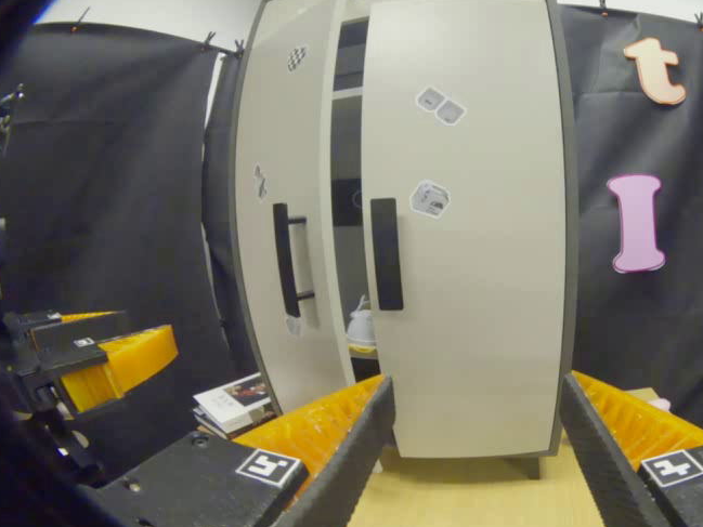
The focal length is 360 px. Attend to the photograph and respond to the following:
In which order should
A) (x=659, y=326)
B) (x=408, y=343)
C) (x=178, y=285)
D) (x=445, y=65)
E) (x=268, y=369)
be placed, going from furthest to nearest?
(x=178, y=285), (x=659, y=326), (x=268, y=369), (x=408, y=343), (x=445, y=65)

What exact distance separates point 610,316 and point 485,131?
2.625 ft

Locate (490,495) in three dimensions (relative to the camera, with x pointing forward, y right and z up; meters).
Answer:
(0.461, 0.198, -0.488)

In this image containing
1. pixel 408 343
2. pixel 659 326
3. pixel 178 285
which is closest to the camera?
pixel 408 343

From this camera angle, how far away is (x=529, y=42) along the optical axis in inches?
12.44

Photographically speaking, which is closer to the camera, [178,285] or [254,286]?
[254,286]

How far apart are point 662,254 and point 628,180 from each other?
0.891 ft

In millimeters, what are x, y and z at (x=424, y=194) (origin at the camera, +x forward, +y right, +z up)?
(397, 84, 94)

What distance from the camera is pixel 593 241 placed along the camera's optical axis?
0.778 metres

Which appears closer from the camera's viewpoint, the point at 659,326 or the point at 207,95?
the point at 659,326

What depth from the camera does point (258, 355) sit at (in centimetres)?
57.7

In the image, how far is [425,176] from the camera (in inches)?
15.43

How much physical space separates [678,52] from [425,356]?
1.249m

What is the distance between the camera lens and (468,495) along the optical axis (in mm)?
478

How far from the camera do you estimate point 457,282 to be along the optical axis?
0.410 metres

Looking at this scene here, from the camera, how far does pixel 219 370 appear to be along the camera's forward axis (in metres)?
1.272

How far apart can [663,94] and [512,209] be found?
0.869 metres

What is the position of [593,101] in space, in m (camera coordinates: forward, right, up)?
(0.720, 0.665, 0.557)

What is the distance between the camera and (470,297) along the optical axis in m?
0.409

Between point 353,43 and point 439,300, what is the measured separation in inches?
21.85

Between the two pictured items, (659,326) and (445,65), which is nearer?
(445,65)

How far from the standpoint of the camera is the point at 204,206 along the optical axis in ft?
4.264

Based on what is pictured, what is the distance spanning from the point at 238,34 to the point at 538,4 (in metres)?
1.417
